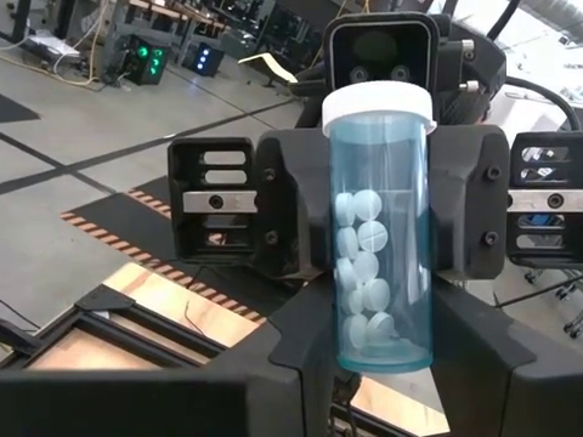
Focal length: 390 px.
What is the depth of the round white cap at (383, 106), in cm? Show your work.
True size ~ 2.6 cm
Endpoints: (322, 108), (431, 106)
Apparent size = sqrt((431 - 322)**2 + (108 - 106)**2) = 109 px
Distance = focal length * true size / apparent size = 390 * 2.6 / 109 = 9.3 cm
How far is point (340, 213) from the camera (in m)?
0.092
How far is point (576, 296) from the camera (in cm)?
505.6
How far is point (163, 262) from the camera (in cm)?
208.7
